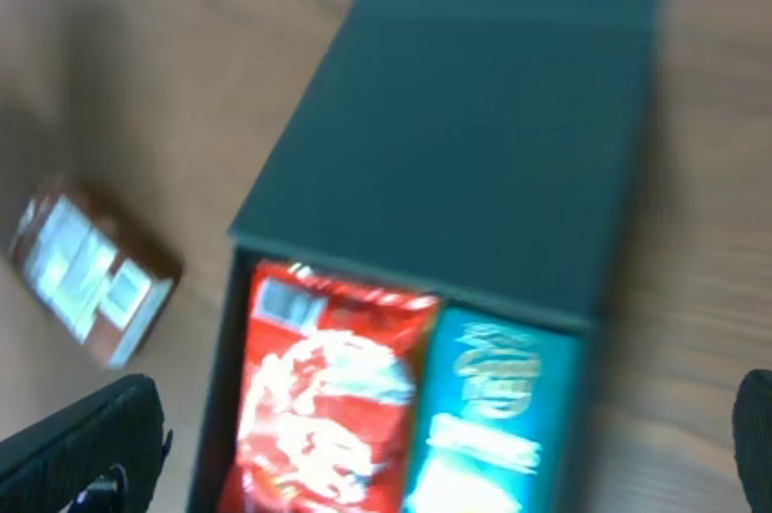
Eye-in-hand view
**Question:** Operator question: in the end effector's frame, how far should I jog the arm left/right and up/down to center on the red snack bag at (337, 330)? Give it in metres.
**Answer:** 0.054 metres left, then 0.119 metres down

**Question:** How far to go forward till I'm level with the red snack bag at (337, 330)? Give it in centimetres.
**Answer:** ~18.3 centimetres

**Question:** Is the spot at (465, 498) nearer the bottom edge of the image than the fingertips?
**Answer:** yes

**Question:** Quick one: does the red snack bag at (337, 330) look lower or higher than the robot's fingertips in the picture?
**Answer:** higher

